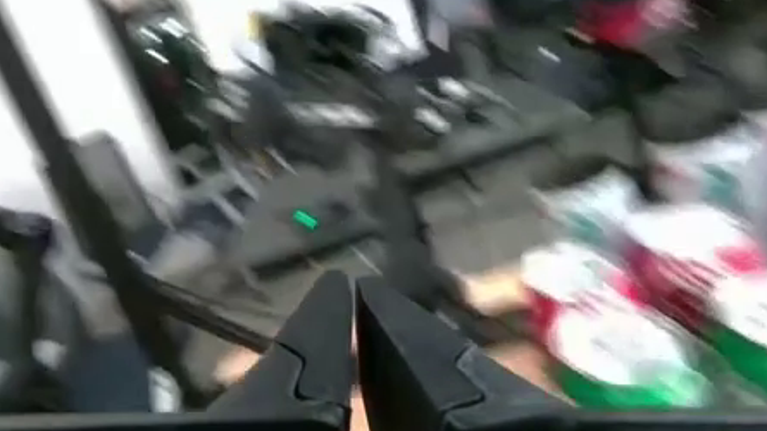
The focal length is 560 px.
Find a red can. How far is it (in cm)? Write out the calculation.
Position in the image: (573, 281)
Endpoints: (530, 299), (615, 265)
Apparent size = sqrt((615 - 530)**2 + (299 - 265)**2) = 92 px
Real size ~ 5.2 cm
Distance from the camera = focal length * real size / apparent size = 560 * 5.2 / 92 = 31.7 cm
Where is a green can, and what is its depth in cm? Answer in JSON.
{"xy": [623, 362], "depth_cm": 25.2}
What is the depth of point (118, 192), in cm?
326.1
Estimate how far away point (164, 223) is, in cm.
339.0
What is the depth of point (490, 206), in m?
3.001
